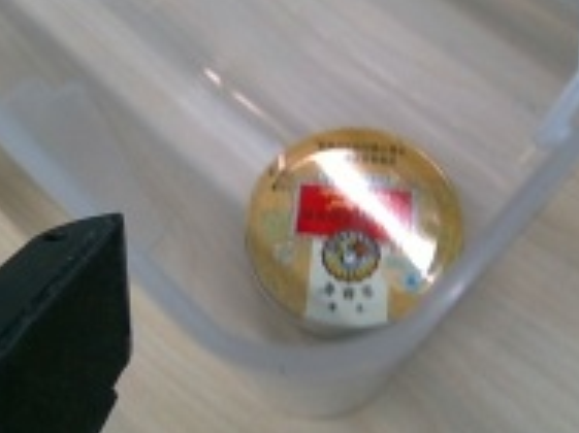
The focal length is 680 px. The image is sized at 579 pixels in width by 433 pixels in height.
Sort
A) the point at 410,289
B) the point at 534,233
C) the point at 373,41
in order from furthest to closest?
the point at 373,41 > the point at 534,233 > the point at 410,289

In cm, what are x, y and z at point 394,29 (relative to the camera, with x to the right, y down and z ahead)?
(4.5, -7.9, 28.0)

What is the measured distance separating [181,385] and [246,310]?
3.2cm

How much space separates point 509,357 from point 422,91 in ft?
0.357

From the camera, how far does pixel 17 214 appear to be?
25.3 cm

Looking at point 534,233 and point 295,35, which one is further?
point 295,35

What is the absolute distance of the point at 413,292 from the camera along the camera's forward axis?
0.214m

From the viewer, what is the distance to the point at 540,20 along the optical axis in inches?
10.96

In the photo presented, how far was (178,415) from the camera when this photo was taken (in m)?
0.221

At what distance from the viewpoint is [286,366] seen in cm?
22.4

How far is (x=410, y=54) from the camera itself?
275 mm

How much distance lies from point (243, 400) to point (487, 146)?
13.0 centimetres

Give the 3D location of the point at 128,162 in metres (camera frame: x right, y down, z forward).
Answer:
(-0.061, -0.021, 0.260)

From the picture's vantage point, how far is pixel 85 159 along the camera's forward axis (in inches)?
10.28

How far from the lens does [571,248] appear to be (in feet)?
0.778

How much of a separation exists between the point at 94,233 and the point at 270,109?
185mm

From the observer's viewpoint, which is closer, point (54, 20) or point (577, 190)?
point (577, 190)

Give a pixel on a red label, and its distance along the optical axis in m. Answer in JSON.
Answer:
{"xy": [351, 230], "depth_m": 0.219}
